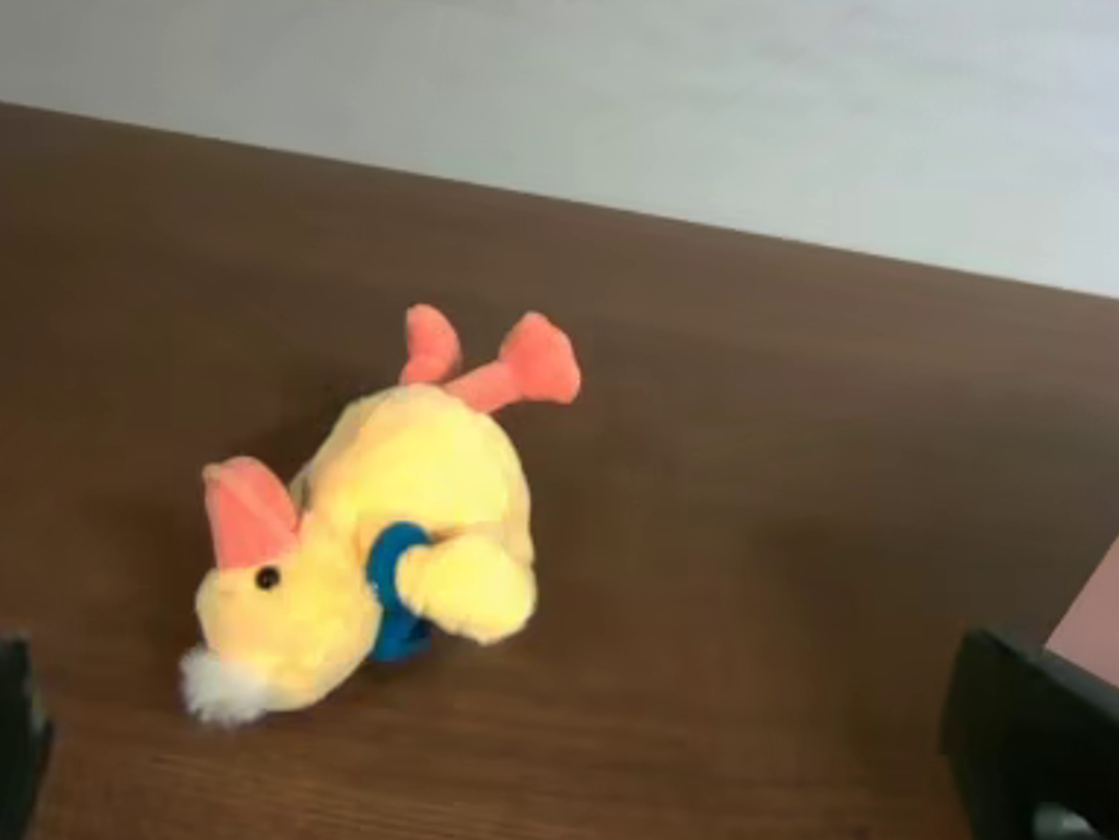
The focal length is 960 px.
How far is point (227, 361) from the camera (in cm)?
40.8
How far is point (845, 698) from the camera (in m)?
0.304
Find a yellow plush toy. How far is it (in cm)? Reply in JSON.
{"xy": [367, 554], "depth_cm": 26.7}
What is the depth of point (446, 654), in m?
0.295
